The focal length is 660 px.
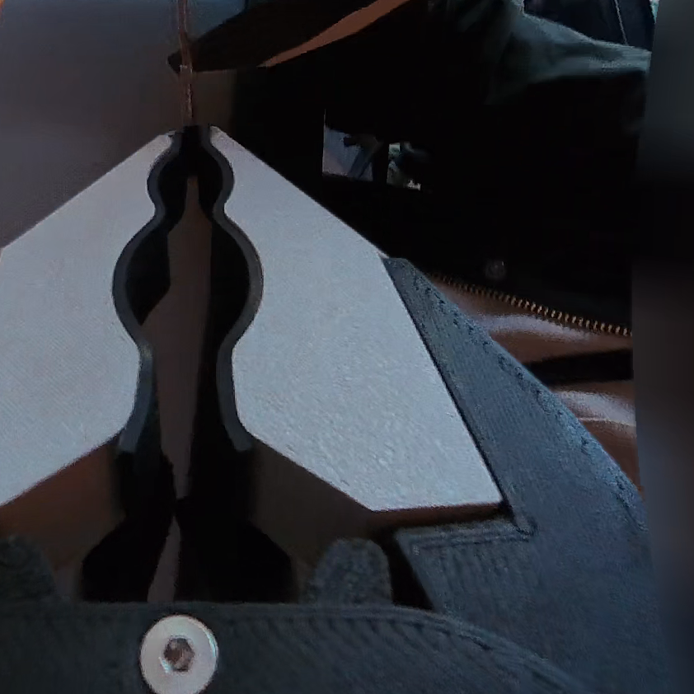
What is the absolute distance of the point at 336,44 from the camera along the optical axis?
41.8cm

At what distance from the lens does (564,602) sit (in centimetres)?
6.9

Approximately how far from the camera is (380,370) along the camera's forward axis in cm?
8.4

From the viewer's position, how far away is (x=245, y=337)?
0.084 meters

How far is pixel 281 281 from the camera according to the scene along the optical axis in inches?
3.63

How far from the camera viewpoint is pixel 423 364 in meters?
0.086
